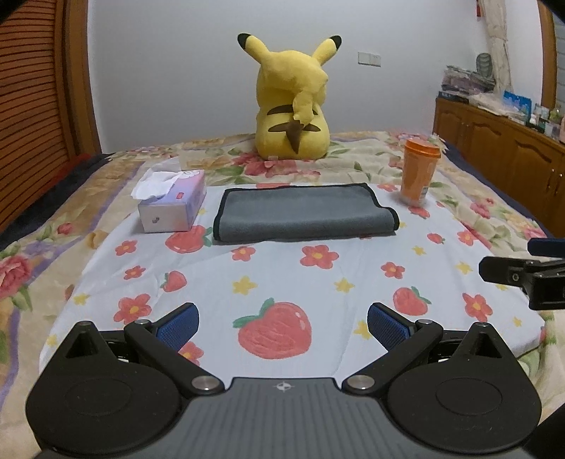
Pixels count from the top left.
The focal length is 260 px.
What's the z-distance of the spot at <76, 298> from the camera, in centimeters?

27.0 centimeters

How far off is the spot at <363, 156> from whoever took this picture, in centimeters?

81.3 centimeters

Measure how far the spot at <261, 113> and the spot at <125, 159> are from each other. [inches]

19.8 inches

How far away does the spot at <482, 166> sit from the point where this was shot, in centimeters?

125.0 centimeters

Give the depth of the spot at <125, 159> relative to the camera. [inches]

30.5 inches

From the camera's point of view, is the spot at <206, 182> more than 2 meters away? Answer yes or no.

no

